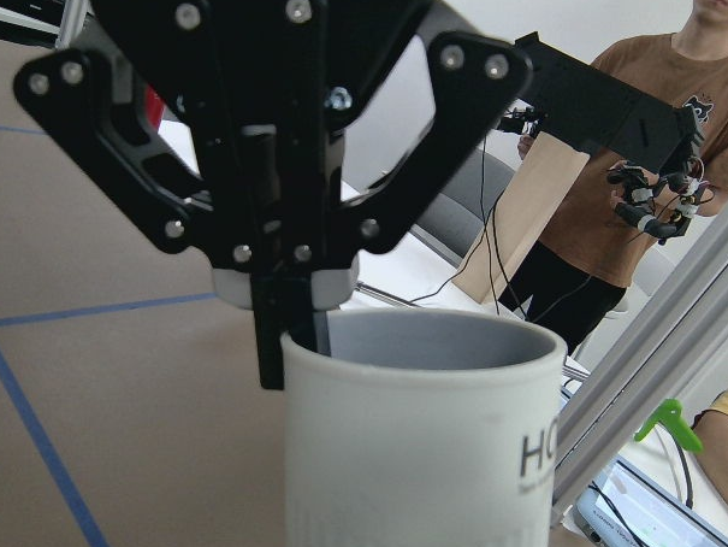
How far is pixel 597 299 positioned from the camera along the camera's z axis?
156.2cm

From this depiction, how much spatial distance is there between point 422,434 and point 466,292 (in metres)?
1.185

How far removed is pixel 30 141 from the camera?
0.793m

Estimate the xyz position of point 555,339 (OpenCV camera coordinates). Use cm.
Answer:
(5.6, 1.9, 16.2)

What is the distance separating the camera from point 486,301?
129.1 cm

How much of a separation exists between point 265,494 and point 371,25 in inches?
16.55

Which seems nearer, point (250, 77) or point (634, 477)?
point (250, 77)

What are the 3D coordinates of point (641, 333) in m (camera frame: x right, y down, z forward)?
(0.251, 0.054, 0.499)

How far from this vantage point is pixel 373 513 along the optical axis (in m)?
0.135

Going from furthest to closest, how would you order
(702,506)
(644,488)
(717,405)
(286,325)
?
1. (717,405)
2. (702,506)
3. (644,488)
4. (286,325)

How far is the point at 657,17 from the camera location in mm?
2177

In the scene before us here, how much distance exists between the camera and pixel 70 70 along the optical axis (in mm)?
131

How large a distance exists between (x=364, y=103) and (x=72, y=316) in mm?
497

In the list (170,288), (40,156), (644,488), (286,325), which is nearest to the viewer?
(286,325)

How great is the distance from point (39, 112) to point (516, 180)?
3.837 ft

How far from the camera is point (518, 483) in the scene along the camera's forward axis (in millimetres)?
139

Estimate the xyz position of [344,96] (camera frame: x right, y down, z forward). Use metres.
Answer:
(-0.005, -0.042, 0.132)

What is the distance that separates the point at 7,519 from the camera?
358 mm

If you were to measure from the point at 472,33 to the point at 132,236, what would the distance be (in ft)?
2.153

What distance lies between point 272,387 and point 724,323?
44.1 cm

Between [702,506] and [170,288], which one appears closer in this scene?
[170,288]

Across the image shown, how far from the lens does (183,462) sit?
1.485ft

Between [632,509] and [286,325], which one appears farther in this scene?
[632,509]
